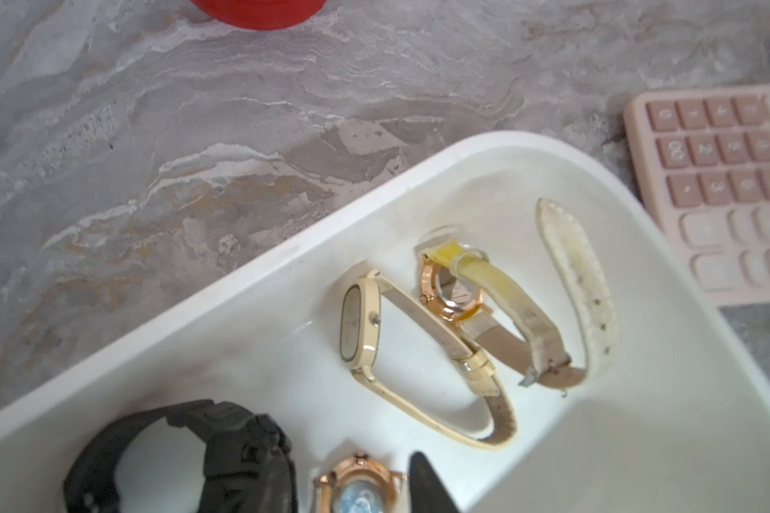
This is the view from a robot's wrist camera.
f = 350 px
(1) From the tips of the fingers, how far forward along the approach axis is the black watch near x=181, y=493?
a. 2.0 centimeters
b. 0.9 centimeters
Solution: a.
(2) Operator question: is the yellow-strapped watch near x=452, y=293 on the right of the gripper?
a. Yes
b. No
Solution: a.
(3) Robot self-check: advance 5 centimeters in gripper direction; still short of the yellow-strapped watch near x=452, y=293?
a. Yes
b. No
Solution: a.
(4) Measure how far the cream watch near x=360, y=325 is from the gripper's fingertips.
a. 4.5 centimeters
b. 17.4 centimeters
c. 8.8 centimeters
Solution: a.
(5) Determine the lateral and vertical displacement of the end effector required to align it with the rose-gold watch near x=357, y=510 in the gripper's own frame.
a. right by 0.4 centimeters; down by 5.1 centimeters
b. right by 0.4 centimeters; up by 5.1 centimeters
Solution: a.
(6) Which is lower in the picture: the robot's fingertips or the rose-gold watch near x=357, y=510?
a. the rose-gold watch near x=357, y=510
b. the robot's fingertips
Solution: a.
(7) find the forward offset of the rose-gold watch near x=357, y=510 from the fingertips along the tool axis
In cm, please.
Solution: 2.1 centimeters
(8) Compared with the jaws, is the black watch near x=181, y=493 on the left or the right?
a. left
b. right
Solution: a.
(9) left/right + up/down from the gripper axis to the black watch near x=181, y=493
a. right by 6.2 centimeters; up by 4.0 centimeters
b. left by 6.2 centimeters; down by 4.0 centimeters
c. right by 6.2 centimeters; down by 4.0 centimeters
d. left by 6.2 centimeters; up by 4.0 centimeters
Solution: b.
